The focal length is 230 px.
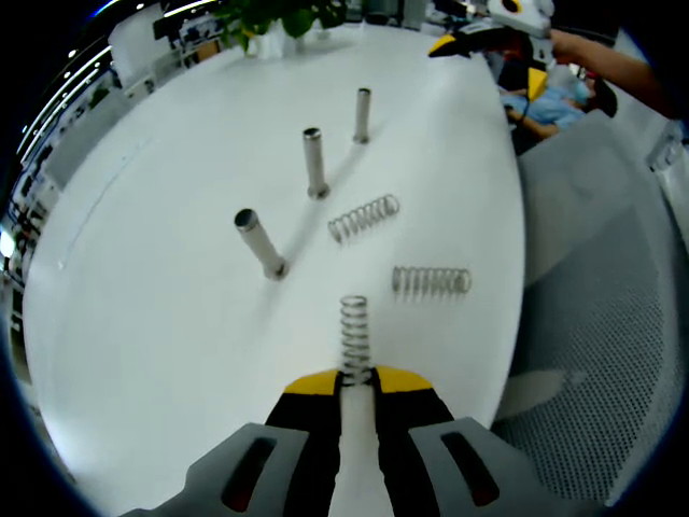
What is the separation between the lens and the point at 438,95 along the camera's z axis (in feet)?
0.940

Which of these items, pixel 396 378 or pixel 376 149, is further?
pixel 376 149

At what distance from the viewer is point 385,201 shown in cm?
17.3

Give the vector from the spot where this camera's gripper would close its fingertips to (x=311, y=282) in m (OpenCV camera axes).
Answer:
(-0.029, -0.047, 0.029)

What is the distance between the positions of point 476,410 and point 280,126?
0.323 meters

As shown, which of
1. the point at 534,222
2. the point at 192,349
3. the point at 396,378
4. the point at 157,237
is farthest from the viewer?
the point at 534,222

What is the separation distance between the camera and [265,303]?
0.137 metres

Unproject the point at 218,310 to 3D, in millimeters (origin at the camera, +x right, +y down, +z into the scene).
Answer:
(-90, 31, 133)

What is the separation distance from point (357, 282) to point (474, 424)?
108mm

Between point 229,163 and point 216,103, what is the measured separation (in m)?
0.216

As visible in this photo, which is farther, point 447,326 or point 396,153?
point 396,153

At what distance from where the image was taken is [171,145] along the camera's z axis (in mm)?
221

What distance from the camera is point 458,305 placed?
0.460 feet

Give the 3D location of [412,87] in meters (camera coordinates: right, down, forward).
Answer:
(0.103, -0.297, 0.291)

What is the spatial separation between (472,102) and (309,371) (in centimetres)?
45.6

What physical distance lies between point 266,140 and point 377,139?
4.68 inches

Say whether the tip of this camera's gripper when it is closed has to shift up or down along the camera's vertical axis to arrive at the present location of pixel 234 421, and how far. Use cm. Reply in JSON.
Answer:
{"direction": "down", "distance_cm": 3.9}

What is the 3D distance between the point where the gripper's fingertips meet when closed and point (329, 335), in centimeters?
2.8

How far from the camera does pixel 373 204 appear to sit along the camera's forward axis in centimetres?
17.2

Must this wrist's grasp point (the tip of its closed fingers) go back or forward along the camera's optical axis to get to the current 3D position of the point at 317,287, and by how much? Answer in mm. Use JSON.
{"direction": "forward", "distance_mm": 28}

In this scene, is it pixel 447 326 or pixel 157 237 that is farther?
pixel 157 237

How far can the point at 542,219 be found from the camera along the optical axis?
0.178 metres

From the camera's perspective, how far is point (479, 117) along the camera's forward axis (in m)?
0.263

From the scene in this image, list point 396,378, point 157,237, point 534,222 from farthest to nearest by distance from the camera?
point 534,222 → point 157,237 → point 396,378

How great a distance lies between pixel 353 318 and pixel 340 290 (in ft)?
0.065

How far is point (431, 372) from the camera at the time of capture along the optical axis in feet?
0.400

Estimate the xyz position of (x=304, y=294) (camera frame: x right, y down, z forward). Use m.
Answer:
(-0.030, 0.019, 0.141)
